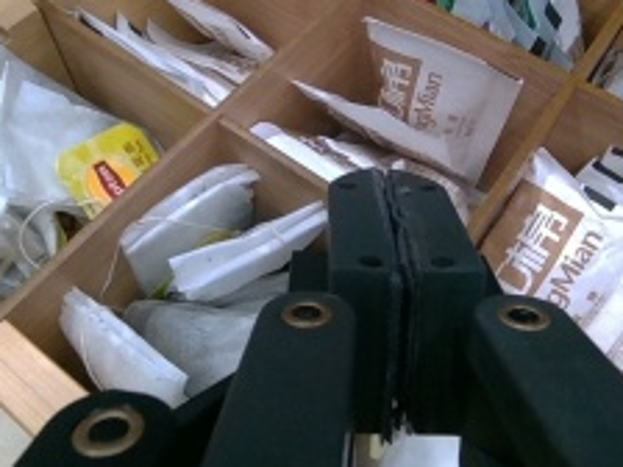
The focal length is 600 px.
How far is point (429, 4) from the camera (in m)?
0.177
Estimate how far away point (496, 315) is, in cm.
7.4
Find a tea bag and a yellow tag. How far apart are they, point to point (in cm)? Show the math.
Tea bag: at (123, 362), depth: about 12.6 cm
Yellow tag: at (112, 157), depth: about 16.4 cm
Gap across the image: about 4.8 cm
Depth gap = 16.4 - 12.6 = 3.8 cm
Distance = sqrt(gap across the image^2 + depth gap^2) = sqrt(4.8^2 + 3.8^2) = 6.1 cm
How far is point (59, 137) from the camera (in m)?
0.162
